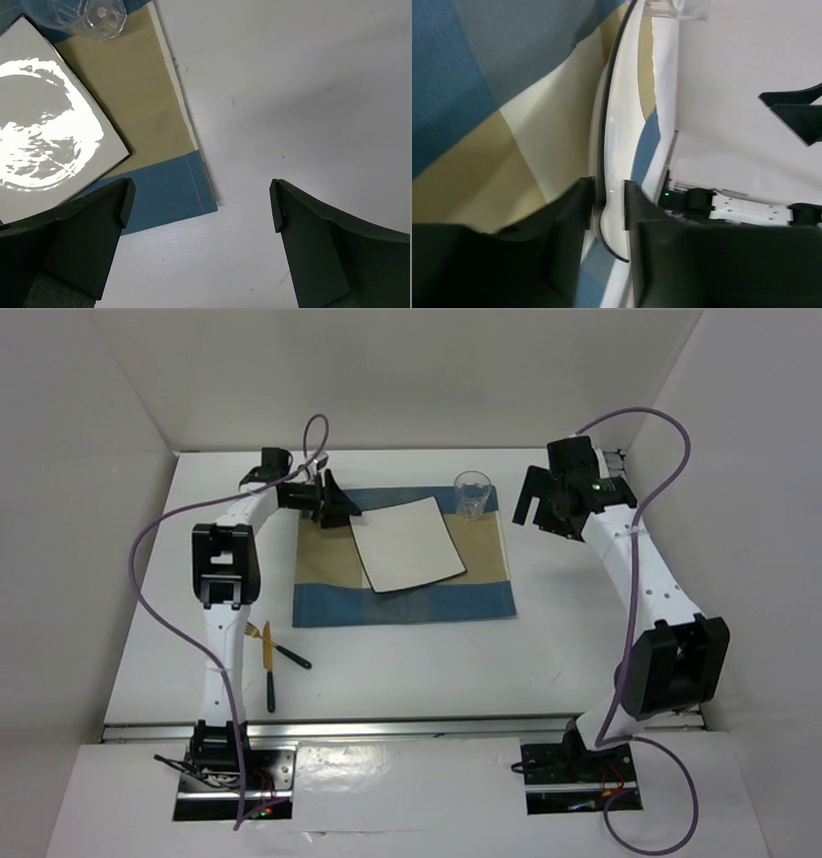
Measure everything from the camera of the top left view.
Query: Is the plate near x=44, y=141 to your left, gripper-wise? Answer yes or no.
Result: yes
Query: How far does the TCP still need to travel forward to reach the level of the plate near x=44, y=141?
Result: 15.6 cm forward.
